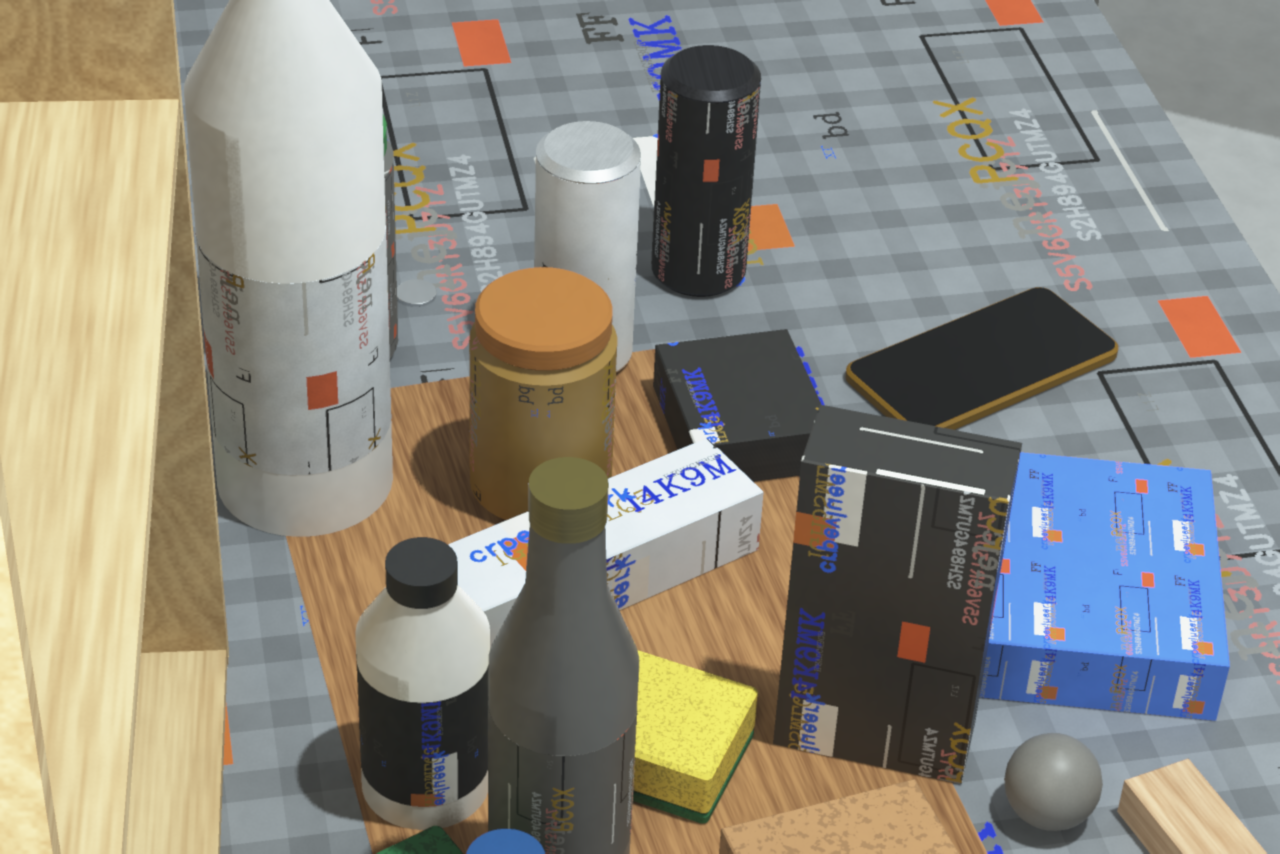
Query: Depth estimate for pixel (579, 435), please. Measure in m. A rough figure will do.
Result: 1.3 m
Query: I'm wondering how far the can at (591, 213) is from pixel (888, 427). Measure in m. A rough figure will do.
Result: 0.3 m
Query: nearer the camera? the bottle at (564, 679) or pixel (716, 467)
Result: the bottle at (564, 679)
Query: Work out how far the box at (1110, 590) is from the camera's viewpoint. Measure in m. A rough figure will do.
Result: 1.3 m
Query: Say the depth of the ball at (1053, 781). Measure in m. A rough figure will do.
Result: 1.2 m
Query: In this picture, how far from the camera is the can at (591, 213) in m? A rough figure will do.
Result: 1.3 m
Query: If I'm looking through this camera, how far away is pixel (1051, 358) in m? A rough figure will do.
Result: 1.4 m
